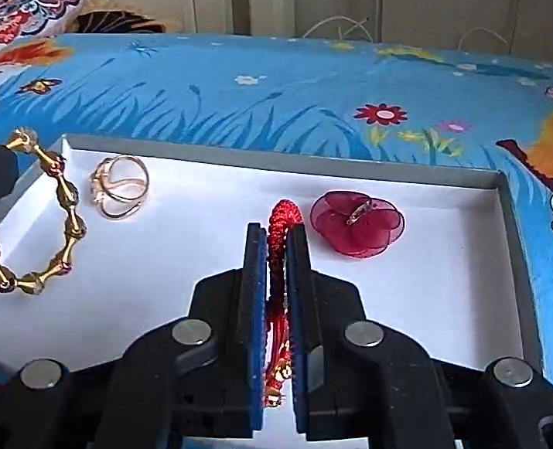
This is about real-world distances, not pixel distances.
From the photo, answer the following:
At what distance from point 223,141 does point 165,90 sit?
9.9 cm

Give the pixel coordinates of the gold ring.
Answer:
(119, 187)

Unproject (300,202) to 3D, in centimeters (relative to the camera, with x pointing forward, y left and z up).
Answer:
(28.4, -1.4, 1.3)

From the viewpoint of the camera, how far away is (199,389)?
74mm

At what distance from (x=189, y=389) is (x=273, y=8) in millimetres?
784

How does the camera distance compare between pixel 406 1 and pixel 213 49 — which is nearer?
pixel 213 49

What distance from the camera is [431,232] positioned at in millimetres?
262

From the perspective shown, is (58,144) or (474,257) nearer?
(474,257)

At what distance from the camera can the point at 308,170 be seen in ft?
0.913

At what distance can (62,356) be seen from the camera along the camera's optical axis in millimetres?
215

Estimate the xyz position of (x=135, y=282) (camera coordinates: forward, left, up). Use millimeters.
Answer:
(249, 75, -33)

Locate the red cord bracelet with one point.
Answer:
[281, 224]

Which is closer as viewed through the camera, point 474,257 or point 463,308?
point 463,308

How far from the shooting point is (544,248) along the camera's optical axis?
251 millimetres

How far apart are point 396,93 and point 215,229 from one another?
0.208 metres

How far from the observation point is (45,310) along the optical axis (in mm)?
235

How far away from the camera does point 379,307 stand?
0.231 m

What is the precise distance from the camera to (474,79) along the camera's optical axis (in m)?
0.395

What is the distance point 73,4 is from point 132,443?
2.812 feet
